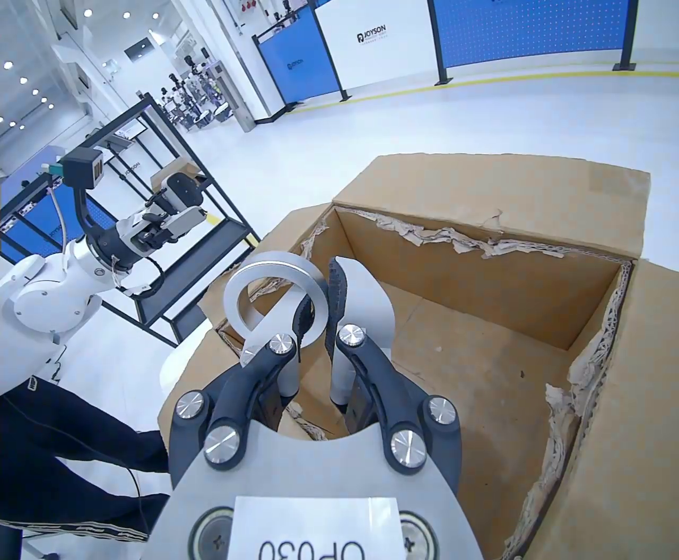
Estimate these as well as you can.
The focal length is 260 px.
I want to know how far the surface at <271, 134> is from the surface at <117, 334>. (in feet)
10.4 ft
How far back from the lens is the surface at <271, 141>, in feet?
11.3 ft
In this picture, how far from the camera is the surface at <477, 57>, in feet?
7.2 ft
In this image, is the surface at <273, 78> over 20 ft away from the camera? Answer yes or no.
No
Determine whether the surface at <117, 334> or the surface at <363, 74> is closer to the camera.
The surface at <117, 334>
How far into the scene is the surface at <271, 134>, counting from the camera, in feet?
12.1 ft
